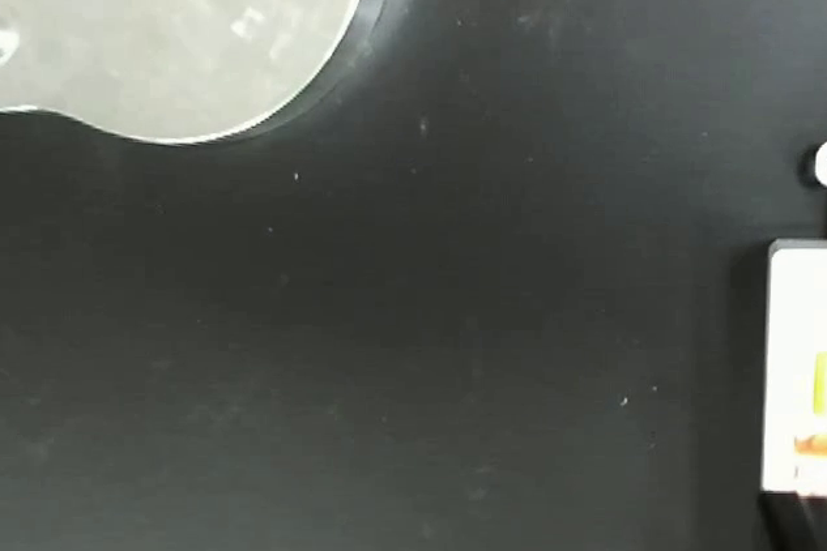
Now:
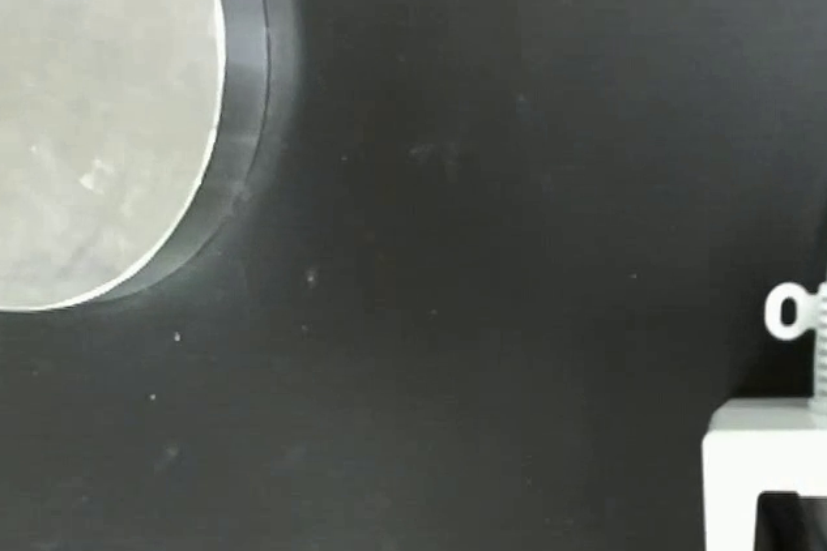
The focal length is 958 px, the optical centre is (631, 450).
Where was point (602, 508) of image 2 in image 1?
[665, 332]
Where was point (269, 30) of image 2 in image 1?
out of view
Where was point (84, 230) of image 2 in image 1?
[232, 72]
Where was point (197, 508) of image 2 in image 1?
[304, 330]
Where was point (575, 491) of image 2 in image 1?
[642, 318]
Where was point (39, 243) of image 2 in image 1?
[189, 82]
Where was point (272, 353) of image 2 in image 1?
[383, 193]
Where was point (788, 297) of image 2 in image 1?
out of view
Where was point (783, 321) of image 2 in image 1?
out of view
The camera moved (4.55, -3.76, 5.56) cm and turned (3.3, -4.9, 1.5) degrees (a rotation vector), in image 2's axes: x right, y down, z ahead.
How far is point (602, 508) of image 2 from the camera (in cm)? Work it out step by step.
Match in image 1: (665, 332)
Lens distortion: small
Without the rotation = (665, 332) rotated by (-3.3, 4.9, -1.5) degrees = (745, 385)
Shift in x = 745 - 602 = 143 px
Pixels from centre = 745 - 631 = 114 px
Depth = (focal length * move right - pixels from centre * move ahead) / shift = (958 * 4.55 - 114 * 5.56) / 143 = (4358.9 - 633.84) / 143 = 3725.06 / 143 = 26.0 cm
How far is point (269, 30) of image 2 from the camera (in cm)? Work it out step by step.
Match in image 1: out of view, so can't triangulate
Estimated depth: about 25.1 cm
